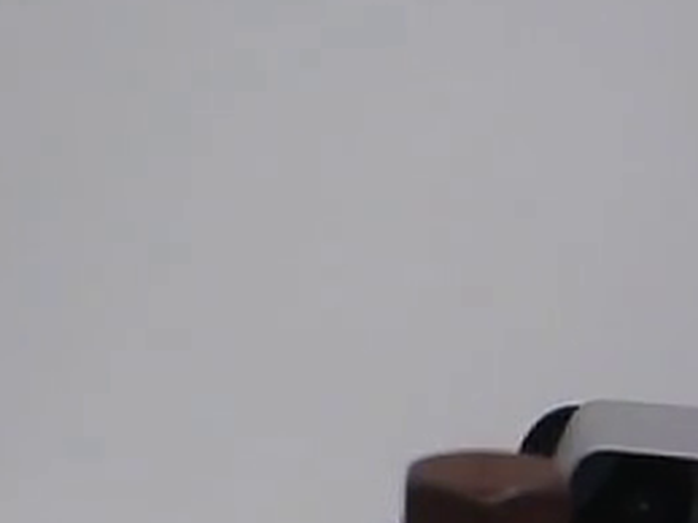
<question>What's the camera depth reading for the point at [128, 198] (metres)?</question>
<answer>Roughly 0.698 metres from the viewpoint.</answer>
<question>dist the point at [165, 74] to the point at [68, 214] (metres)?</question>
<answer>Roughly 0.093 metres.</answer>
<question>What is the depth value of the point at [68, 214] (metres)?</question>
<answer>Approximately 0.709 metres.</answer>
<question>Quick one: depth of the point at [87, 101] (metres)?</question>
<answer>Roughly 0.695 metres from the viewpoint.</answer>
<question>Along the viewing direction, how far away is the point at [165, 74] (metres)?</question>
<answer>0.681 metres.</answer>
